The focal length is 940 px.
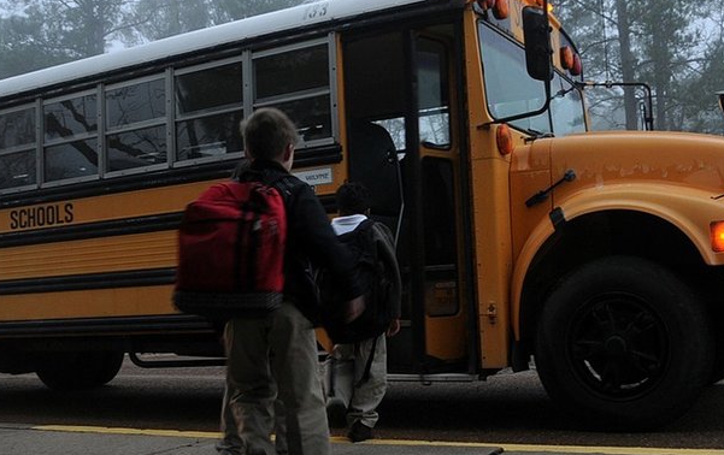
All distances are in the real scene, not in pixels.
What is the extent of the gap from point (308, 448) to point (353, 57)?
308 cm

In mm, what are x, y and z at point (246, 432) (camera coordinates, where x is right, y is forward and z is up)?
(-462, 3811, -823)

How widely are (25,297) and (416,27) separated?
152 inches

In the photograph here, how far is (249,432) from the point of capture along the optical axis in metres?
3.81

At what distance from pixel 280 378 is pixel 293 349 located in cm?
13

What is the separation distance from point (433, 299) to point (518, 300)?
2.05ft

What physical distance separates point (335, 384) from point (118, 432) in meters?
1.53

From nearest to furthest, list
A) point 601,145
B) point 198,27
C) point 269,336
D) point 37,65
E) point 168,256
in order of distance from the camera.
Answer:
1. point 269,336
2. point 601,145
3. point 168,256
4. point 37,65
5. point 198,27

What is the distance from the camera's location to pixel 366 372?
539 cm

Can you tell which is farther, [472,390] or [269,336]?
[472,390]

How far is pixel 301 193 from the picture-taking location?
3.68 m

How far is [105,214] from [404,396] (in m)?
2.69

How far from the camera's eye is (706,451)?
170 inches

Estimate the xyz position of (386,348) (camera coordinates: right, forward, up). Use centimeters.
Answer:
(15, 569, -73)

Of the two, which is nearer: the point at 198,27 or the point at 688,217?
the point at 688,217

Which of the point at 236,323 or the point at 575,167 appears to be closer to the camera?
the point at 236,323

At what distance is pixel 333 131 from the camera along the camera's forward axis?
19.4 ft

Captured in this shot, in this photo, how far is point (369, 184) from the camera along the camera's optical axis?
20.3 ft

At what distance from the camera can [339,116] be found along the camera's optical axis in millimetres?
5898

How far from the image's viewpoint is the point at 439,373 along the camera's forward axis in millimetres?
5627

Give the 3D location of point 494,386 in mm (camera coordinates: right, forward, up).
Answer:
(1099, 7782, -1324)

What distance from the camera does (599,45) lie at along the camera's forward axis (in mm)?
21449

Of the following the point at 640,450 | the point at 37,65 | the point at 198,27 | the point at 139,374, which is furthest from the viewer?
the point at 198,27
